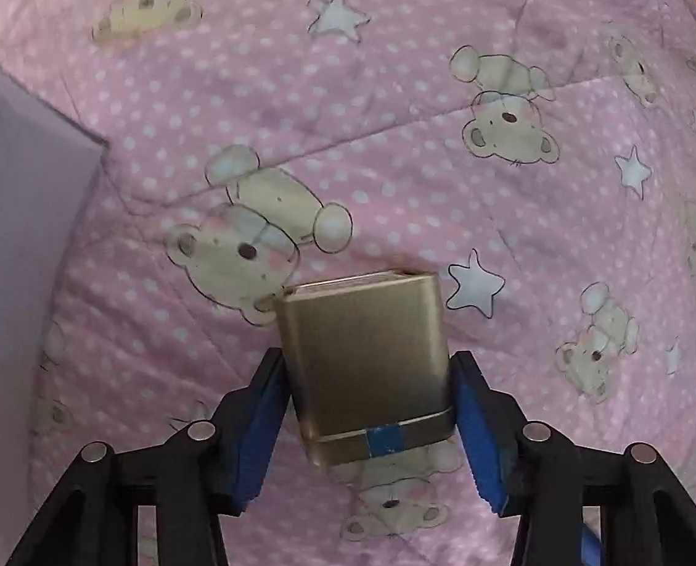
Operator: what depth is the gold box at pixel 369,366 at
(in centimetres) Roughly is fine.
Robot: Around 11 cm
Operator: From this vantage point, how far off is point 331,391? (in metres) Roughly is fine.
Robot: Around 0.11 m
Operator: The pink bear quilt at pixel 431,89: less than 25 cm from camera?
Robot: Yep
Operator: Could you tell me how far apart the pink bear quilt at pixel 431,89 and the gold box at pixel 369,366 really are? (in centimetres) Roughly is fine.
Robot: Around 12 cm
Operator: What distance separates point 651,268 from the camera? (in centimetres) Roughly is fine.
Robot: Around 17 cm
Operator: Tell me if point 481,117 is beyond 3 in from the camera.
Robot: Yep
